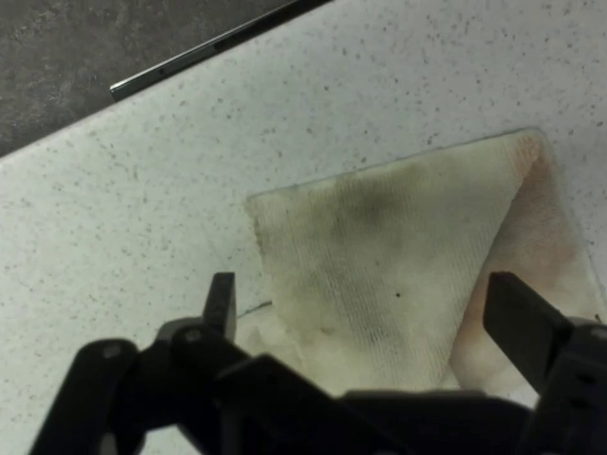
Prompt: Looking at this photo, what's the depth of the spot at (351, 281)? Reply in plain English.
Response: The estimated depth of the spot at (351, 281) from the camera is 239 mm.

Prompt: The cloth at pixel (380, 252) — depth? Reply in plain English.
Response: Measured from the camera, the cloth at pixel (380, 252) is 236 mm away.

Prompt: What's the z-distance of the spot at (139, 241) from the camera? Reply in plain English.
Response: Relative to the camera, the spot at (139, 241) sits at a depth of 227 mm.

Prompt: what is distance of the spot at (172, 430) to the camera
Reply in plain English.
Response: Looking through the camera, the spot at (172, 430) is about 280 mm away.

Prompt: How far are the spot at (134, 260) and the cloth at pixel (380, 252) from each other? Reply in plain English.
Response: From the spot at (134, 260) to the cloth at pixel (380, 252) it is 125 mm.

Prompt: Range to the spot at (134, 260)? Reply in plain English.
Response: The image puts the spot at (134, 260) at a depth of 231 mm.

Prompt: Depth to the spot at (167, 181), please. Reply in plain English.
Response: The distance from the camera to the spot at (167, 181) is 217 mm.

